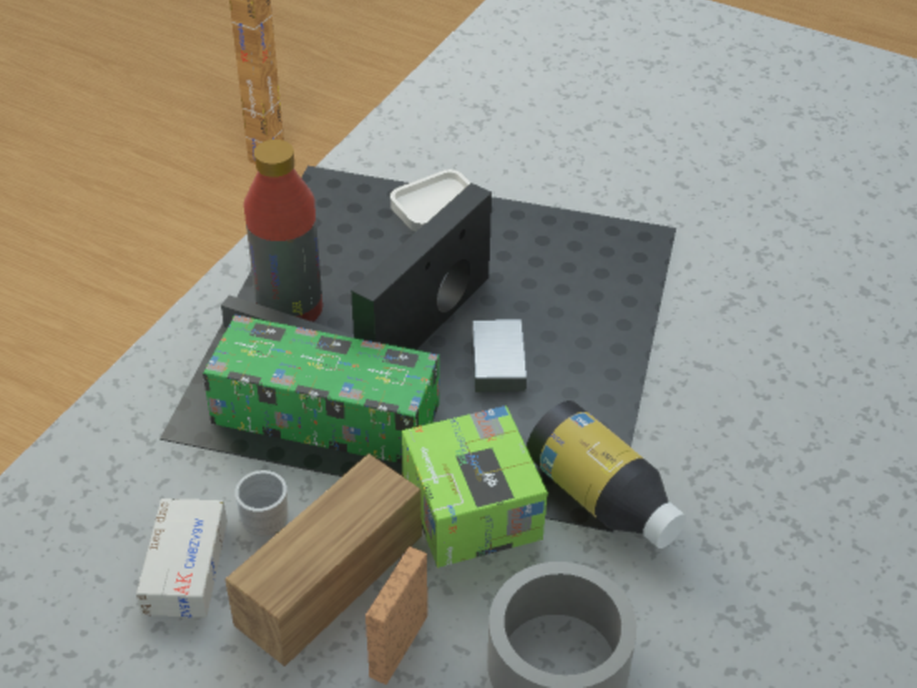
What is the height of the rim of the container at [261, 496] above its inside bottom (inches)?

1.0 inches.

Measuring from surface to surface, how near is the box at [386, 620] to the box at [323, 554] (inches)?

1.4 inches.

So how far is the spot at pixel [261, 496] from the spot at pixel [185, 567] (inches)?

3.6 inches.

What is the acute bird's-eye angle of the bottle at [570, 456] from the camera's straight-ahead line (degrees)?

41°.

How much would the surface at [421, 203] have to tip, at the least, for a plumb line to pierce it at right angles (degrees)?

0°.

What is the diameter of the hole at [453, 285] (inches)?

1.9 inches.

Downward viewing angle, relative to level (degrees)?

45°.

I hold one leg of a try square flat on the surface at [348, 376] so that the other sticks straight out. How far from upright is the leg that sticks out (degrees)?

0°.

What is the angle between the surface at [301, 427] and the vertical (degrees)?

0°.

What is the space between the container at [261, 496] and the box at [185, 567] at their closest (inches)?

0.3 inches.

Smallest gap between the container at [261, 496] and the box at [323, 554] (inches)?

1.3 inches.

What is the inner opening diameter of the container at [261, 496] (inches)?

1.3 inches.

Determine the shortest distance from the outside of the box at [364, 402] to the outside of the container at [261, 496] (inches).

2.1 inches.

